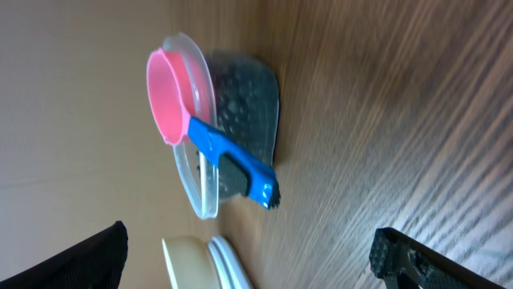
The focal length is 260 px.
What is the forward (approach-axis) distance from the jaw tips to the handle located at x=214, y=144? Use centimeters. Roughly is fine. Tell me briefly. 7 cm or so.
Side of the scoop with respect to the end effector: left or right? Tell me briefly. Left, I think.
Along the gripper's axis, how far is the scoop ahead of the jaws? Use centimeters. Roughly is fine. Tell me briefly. Roughly 15 cm.
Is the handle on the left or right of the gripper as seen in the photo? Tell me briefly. Left, judging by the image.
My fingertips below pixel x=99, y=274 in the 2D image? No.
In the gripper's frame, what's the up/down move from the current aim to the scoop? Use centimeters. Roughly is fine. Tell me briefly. Target offset 3 cm up.
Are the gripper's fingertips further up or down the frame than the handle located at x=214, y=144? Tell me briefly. The gripper's fingertips are further down in the frame.
